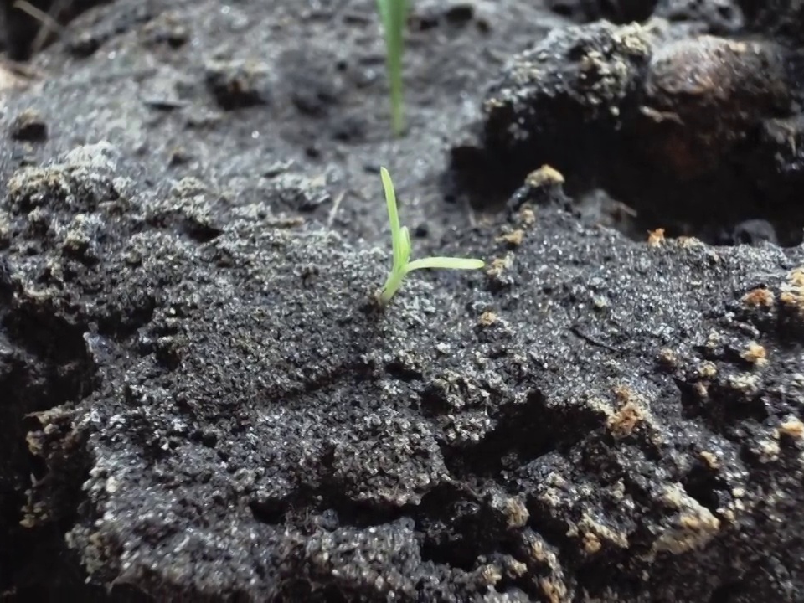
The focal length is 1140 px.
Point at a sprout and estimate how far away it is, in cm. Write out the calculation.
Pixel: (406, 249)
Opposite edges: (381, 168), (421, 267)
Span in the image = √((421 − 381)² + (267 − 168)²) = 107 px
Physical span ≈ 1.6 cm
Distance = focal length × physical span ÷ span in the image = 1140 × 1.6 ÷ 107 = 17.0 cm
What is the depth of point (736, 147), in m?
0.200
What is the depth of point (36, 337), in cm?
17.9
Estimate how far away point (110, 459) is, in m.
0.160
